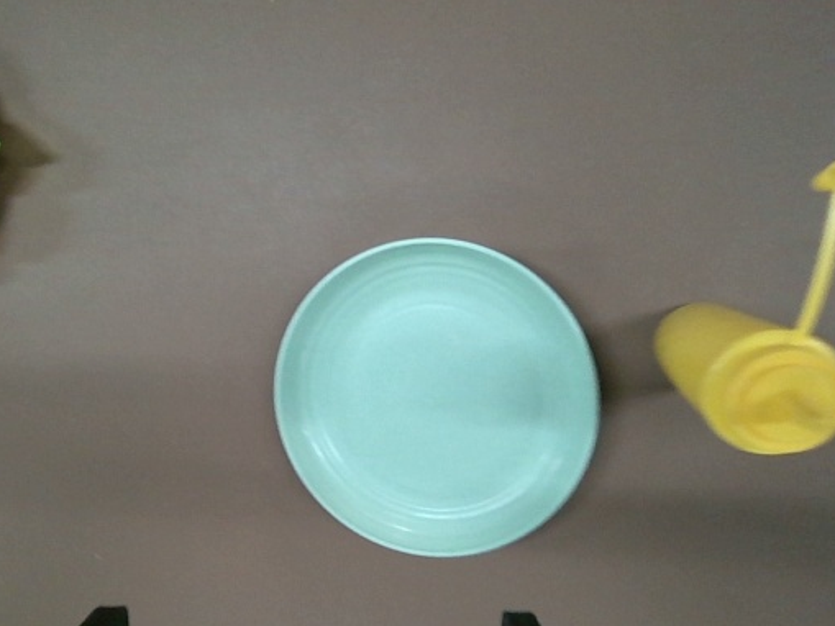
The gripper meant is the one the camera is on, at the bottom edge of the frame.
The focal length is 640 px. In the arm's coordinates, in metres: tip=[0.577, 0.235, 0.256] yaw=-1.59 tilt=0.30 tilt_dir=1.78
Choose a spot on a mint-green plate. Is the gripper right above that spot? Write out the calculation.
Mint-green plate: pixel (437, 399)
Where the gripper would land: (457, 417)
Offset right in the image: about -0.013 m
Offset up in the image: about 0.011 m
Image right, in the arm's axes = (cos(yaw), sin(yaw)) = (cos(-1.59), sin(-1.59)) = (-0.019, -1.000)
Image up, in the arm's axes = (-sin(yaw), cos(yaw)) = (1.000, -0.019)
Move = offset right * image right + offset up * image up = -0.013 * (-0.019, -1.000) + 0.011 * (1.000, -0.019) = (0.011, 0.013) m
New position = tip + move = (0.577, 0.235) + (0.011, 0.013) = (0.588, 0.248) m
Length of the move = sqrt(0.011^2 + 0.013^2) = 0.017 m
Lined up (within 0.02 m)? 0.017 < 0.02, so yes
